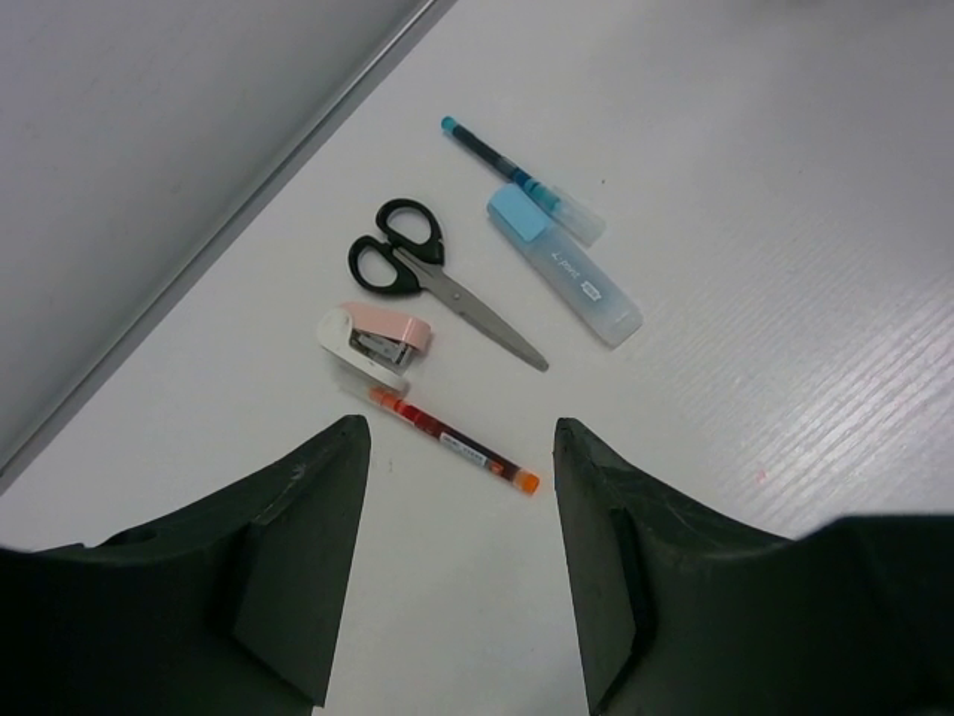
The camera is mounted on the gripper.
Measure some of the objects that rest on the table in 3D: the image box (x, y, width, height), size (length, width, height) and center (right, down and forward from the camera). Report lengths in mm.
- pink and white stapler: [318, 303, 113, 92]; [64, 41, 26]; [-58, -8, 342] mm

